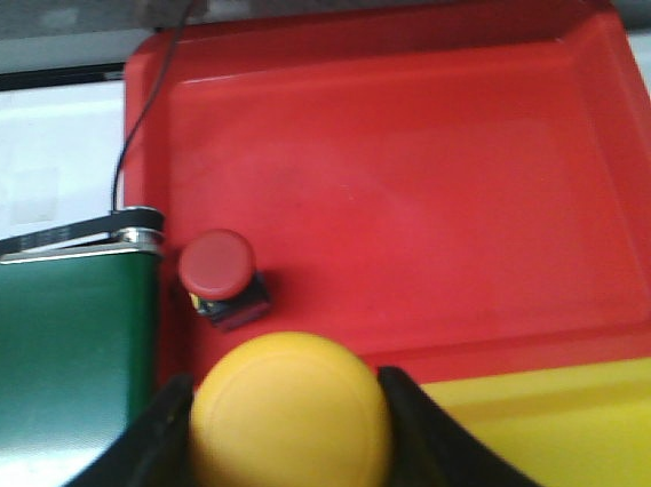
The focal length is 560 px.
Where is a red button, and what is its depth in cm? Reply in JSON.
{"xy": [217, 262], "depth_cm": 28.2}
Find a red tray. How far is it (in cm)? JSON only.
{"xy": [430, 170], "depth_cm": 37.9}
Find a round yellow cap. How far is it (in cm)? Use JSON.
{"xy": [291, 429], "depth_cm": 9.8}
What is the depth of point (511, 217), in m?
0.365
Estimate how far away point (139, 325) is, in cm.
28.2
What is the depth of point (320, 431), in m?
0.098
